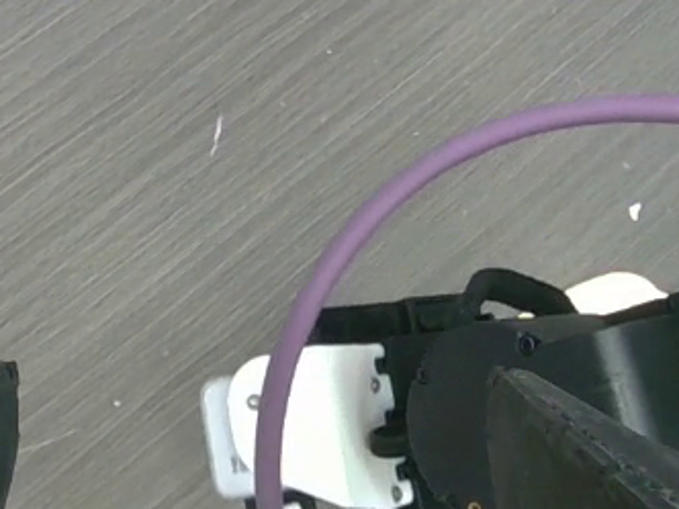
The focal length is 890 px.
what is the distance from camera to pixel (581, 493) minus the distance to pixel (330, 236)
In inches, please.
roughly -15.3 inches
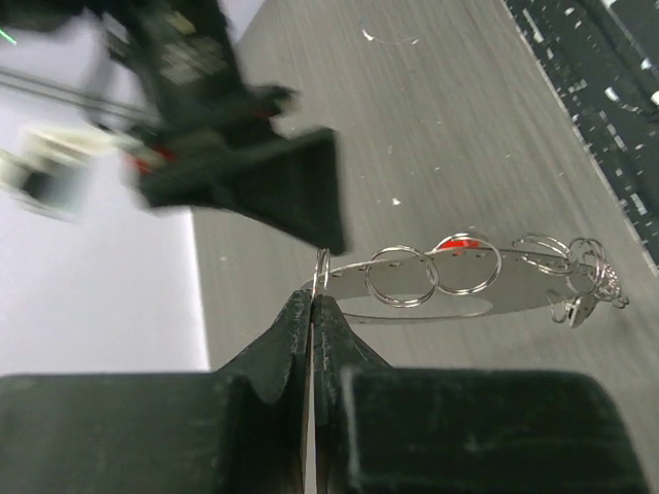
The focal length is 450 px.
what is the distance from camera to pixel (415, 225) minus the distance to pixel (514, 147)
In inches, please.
roughly 3.1 inches
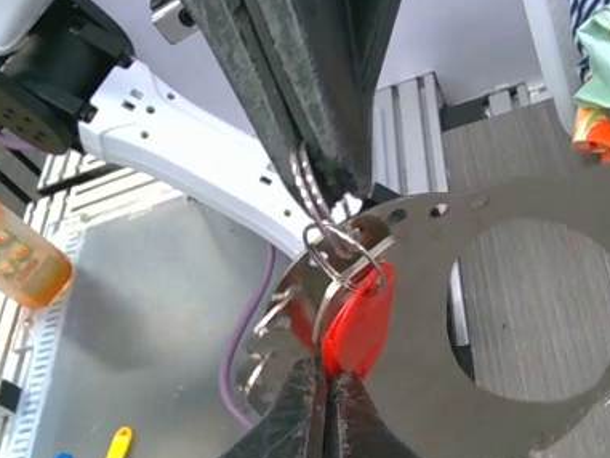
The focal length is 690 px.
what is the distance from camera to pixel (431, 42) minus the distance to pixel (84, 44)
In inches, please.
roughly 10.5 inches
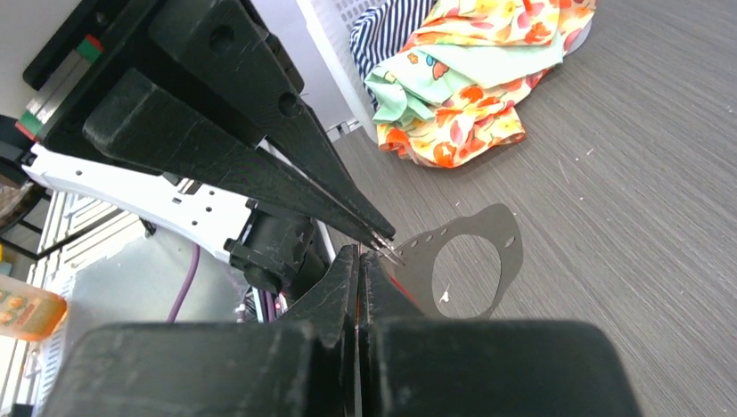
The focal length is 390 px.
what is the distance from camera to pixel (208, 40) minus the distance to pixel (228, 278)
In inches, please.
roughly -18.0 inches
